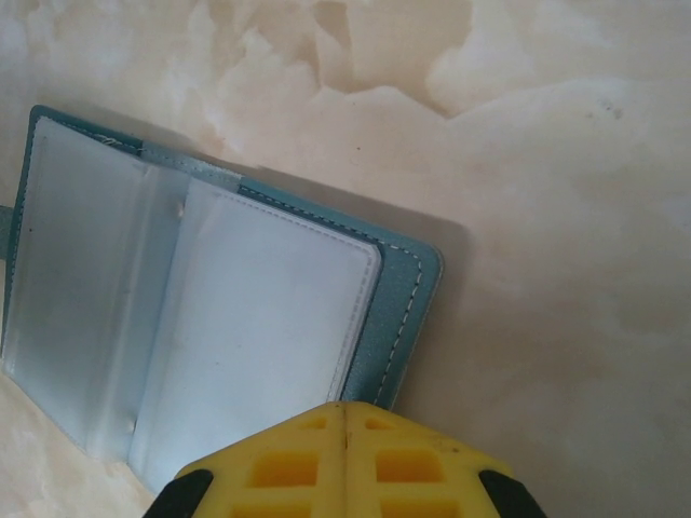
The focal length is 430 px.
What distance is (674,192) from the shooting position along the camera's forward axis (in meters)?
0.075

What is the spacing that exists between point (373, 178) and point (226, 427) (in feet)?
0.246

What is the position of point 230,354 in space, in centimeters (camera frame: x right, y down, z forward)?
(-3.0, 2.4, 11.0)

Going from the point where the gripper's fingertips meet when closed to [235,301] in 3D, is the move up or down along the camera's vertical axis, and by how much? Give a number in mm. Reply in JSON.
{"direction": "up", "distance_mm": 26}

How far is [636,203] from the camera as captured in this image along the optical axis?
0.254 ft

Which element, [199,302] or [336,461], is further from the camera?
[199,302]

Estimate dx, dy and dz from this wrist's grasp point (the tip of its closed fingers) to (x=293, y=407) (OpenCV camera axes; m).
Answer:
(-0.013, -0.001, 0.009)

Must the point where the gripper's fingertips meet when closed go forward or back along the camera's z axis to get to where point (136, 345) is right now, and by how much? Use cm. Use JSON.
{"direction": "forward", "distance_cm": 3.3}

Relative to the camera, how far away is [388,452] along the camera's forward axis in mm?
71

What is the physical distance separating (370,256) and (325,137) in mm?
34

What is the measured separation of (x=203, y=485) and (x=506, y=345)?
2.47 inches

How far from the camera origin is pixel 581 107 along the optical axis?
8.1 centimetres

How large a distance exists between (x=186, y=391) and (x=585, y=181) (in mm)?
111

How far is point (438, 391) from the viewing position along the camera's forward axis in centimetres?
9.5

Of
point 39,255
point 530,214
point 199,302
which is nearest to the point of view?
point 530,214

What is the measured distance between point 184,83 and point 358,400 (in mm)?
103

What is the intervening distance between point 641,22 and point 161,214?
117 millimetres

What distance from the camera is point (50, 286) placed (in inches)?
5.48

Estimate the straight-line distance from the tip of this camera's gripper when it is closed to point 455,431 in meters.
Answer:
0.024

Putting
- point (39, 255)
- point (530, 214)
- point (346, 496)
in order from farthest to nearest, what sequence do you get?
point (39, 255) > point (530, 214) > point (346, 496)

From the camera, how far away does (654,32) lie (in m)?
0.075

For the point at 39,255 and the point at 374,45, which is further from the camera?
the point at 39,255

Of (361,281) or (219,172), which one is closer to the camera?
(361,281)

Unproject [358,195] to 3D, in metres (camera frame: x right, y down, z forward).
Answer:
(0.003, -0.016, 0.102)

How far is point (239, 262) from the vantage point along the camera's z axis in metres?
0.108

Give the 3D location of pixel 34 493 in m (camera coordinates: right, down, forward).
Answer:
(-0.127, 0.094, 0.171)

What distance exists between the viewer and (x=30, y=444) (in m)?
0.171
